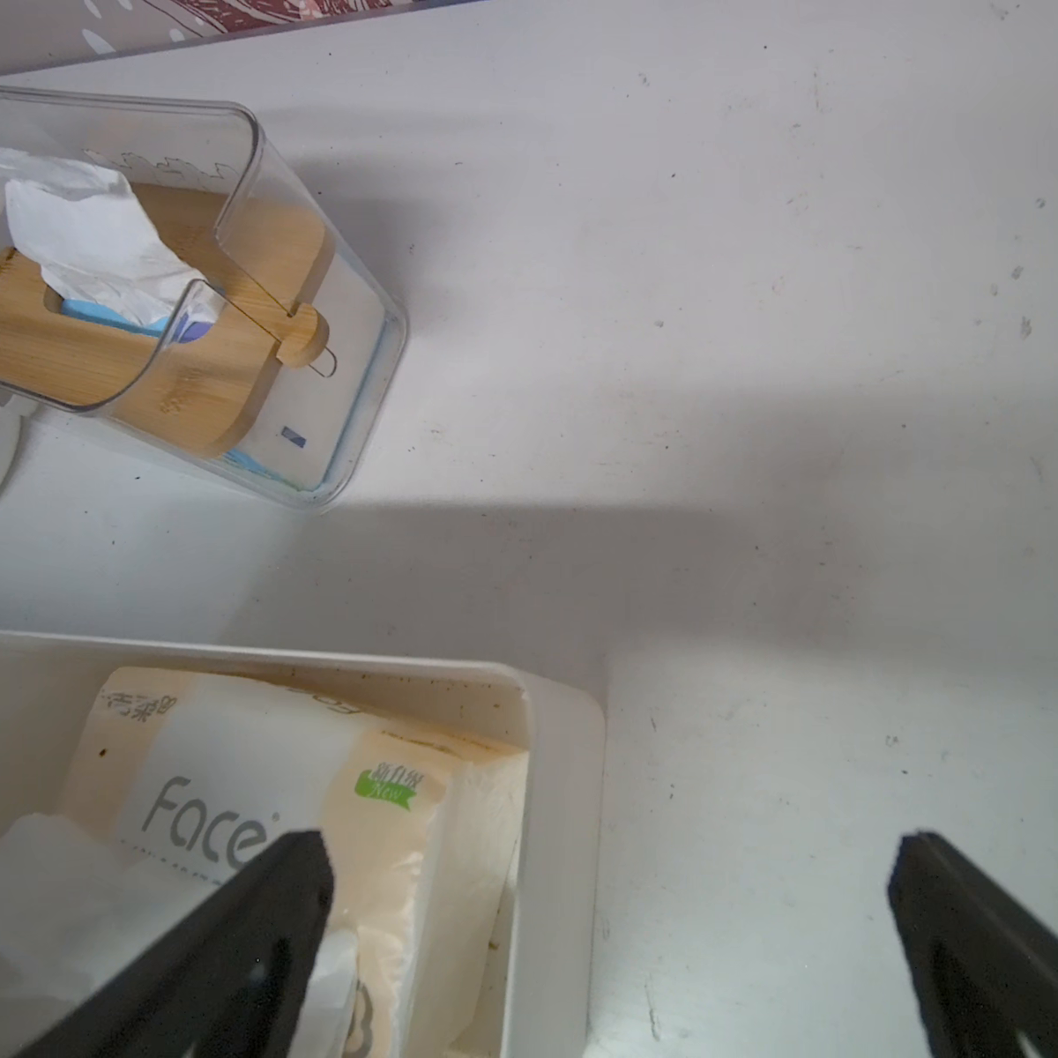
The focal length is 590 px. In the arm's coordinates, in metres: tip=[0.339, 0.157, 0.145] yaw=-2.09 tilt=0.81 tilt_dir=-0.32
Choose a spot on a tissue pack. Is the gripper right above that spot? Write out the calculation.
Tissue pack: at (230, 788)
Going straight down, the gripper lands at: (679, 792)
Offset right in the image ~ -0.129 m
Offset up in the image ~ 0.002 m
Image right, in the arm's axes = (cos(yaw), sin(yaw)) = (cos(-2.09), sin(-2.09)) = (-0.496, -0.868)
Image up, in the arm's axes = (-sin(yaw), cos(yaw)) = (0.868, -0.496)
Move = offset right * image right + offset up * image up = -0.129 * (-0.496, -0.868) + 0.002 * (0.868, -0.496) = (0.066, 0.111) m
Target = tip + move = (0.339, 0.157) + (0.066, 0.111) = (0.405, 0.268) m
Length of the move = sqrt(0.066**2 + 0.111**2) = 0.129 m
Lined up (within 0.02 m)? 0.129 >= 0.02, so no
